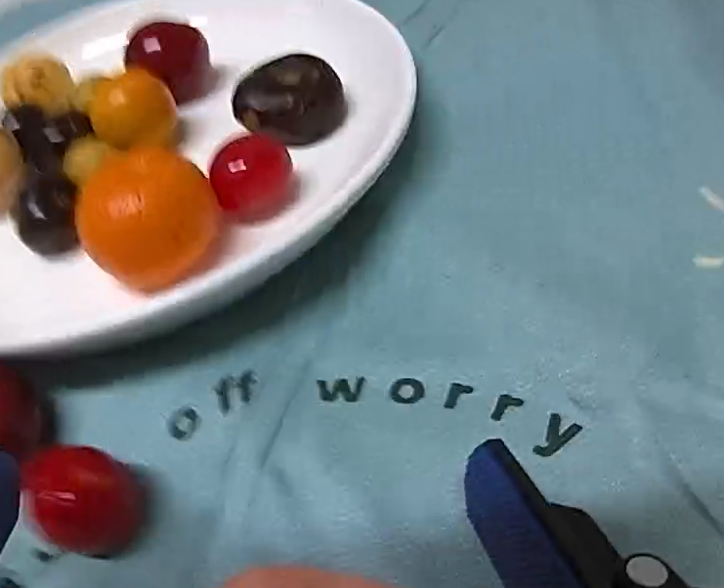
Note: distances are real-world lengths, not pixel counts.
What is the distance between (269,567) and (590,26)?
26.6cm

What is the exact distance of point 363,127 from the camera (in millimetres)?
230

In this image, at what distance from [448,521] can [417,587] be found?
0.060ft

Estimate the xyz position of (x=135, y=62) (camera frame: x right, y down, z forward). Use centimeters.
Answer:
(-10.2, -10.9, 25.0)

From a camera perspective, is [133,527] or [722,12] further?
[722,12]

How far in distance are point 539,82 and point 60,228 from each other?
0.204m

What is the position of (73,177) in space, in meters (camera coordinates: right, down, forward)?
(-0.110, -0.046, 0.210)

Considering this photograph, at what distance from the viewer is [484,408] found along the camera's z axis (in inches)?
6.21

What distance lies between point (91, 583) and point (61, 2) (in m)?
0.470

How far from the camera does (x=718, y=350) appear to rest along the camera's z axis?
0.147 m

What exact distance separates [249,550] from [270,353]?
61 millimetres

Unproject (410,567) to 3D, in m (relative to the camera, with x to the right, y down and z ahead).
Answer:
(0.014, 0.065, 0.133)

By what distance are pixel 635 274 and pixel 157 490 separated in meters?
0.153

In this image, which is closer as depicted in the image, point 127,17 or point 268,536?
point 268,536

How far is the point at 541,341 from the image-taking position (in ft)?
0.545

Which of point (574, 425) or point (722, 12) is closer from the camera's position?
point (574, 425)

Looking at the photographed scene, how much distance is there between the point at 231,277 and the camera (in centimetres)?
15.7

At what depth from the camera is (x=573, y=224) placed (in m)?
0.189

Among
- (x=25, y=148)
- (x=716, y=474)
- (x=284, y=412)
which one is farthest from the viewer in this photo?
(x=25, y=148)

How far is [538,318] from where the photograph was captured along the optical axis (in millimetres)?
171

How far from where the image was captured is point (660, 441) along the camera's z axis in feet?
0.453

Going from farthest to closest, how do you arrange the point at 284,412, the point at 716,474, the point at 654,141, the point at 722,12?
the point at 722,12, the point at 654,141, the point at 284,412, the point at 716,474

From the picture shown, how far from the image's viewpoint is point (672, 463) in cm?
13.3
